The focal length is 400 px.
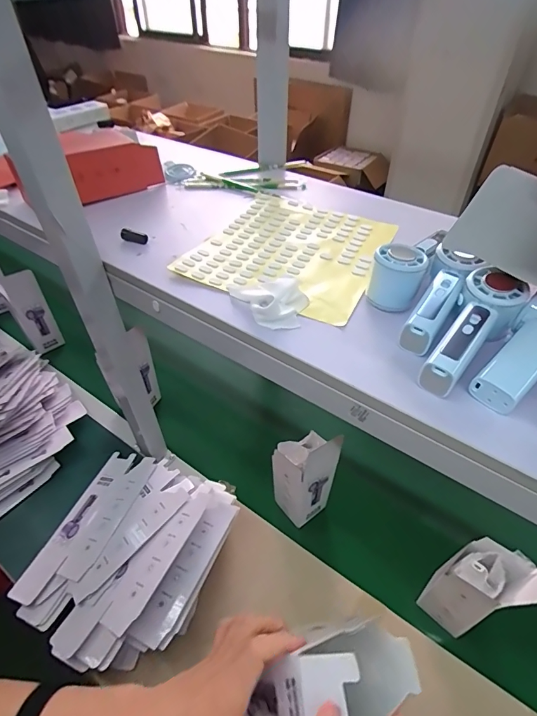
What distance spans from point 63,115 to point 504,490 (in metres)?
1.126

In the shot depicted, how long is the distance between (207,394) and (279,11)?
0.761 meters

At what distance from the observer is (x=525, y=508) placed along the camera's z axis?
0.366 m

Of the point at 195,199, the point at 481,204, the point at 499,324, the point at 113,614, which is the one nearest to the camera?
the point at 481,204

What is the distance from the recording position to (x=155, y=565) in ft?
2.025

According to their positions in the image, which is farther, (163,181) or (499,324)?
(163,181)

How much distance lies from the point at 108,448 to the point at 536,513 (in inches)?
30.11

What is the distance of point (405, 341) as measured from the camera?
0.408 m

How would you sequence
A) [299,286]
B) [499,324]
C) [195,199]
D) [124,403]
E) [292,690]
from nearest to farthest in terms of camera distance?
[292,690]
[499,324]
[299,286]
[195,199]
[124,403]

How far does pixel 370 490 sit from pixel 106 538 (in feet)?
2.184

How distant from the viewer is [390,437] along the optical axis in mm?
408

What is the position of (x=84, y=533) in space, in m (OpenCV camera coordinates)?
(-0.328, 0.312, 0.717)

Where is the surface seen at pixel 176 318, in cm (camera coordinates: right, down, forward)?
(-11.9, -5.0, 51.8)

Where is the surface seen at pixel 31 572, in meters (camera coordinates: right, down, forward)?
(-0.401, 0.363, 0.681)

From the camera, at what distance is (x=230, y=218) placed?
61.5 centimetres

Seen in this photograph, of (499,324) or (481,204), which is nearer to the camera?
(481,204)

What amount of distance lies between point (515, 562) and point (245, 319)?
1.560 ft

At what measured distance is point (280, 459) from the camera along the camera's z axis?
67.1 cm

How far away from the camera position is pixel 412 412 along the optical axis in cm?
37.3

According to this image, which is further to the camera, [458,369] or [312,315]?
[312,315]

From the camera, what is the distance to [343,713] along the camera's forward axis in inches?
10.91

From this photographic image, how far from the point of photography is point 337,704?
11.03 inches
